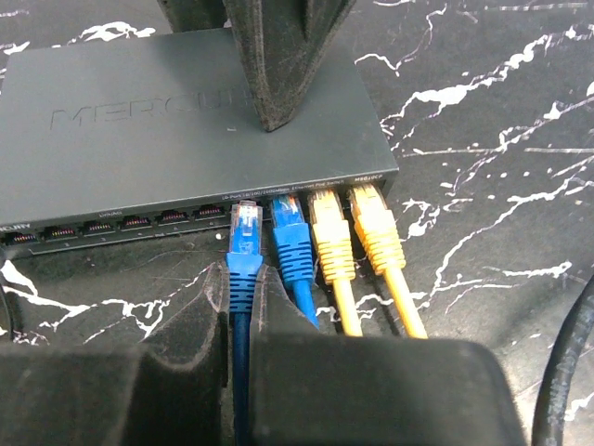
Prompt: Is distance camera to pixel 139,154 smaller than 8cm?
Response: No.

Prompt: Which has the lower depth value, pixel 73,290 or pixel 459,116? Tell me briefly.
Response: Pixel 73,290.

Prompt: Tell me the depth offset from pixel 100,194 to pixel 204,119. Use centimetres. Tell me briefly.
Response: Pixel 204,119 sits 2.1cm further back.

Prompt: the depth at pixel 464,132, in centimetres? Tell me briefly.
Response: Somewhere near 20.1cm.

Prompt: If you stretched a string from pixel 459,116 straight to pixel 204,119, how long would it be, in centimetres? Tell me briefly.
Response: 12.6cm or so.

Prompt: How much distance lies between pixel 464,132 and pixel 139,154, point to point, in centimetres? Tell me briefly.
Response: Estimated: 15.1cm.

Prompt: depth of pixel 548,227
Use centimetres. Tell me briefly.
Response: 17.5cm.

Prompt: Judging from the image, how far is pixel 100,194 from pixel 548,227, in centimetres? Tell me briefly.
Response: The distance is about 18.0cm.

